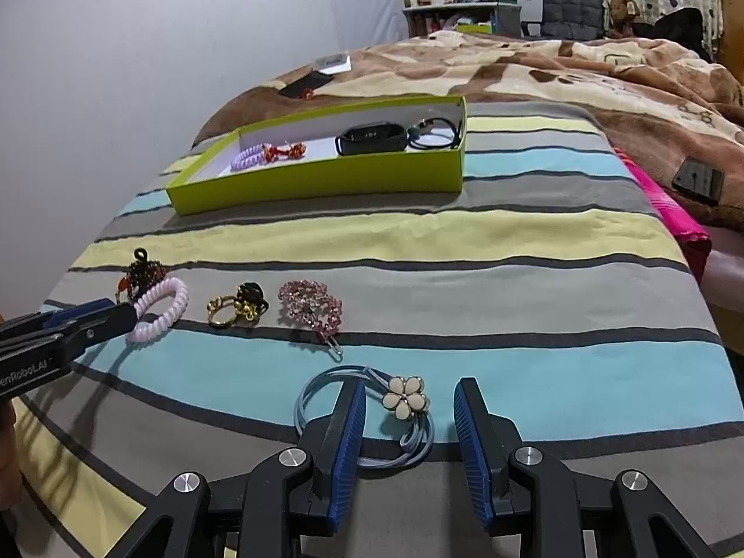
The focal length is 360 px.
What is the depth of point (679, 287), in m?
0.156
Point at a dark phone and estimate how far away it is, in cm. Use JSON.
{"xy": [311, 81], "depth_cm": 84.8}
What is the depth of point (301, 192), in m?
0.264
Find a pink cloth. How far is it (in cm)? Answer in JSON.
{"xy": [694, 241], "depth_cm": 31.1}
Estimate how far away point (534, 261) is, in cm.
18.4
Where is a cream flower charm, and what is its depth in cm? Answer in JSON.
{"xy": [404, 401], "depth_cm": 12.7}
